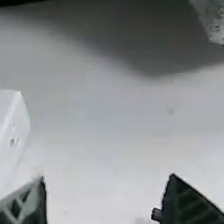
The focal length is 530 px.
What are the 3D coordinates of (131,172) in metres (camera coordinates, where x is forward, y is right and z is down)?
(0.228, 0.008, 0.026)

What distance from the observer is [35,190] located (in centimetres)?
12.4

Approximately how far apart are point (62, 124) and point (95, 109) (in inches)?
0.71

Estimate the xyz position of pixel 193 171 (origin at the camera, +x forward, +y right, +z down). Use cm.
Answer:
(22.9, 3.4, 2.5)

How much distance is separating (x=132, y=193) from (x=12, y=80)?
0.088 metres

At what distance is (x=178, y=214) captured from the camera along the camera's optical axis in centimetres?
11.5

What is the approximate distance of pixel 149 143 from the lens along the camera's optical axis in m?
0.237

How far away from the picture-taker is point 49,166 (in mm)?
229

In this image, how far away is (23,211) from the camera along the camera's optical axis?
4.56 inches

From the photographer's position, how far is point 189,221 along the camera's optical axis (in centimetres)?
11.3

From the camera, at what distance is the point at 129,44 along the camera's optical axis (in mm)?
281

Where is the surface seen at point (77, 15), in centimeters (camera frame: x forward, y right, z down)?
(29.8, -2.0, -5.5)

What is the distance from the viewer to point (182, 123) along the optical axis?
24.5cm

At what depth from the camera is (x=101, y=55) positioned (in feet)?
0.900
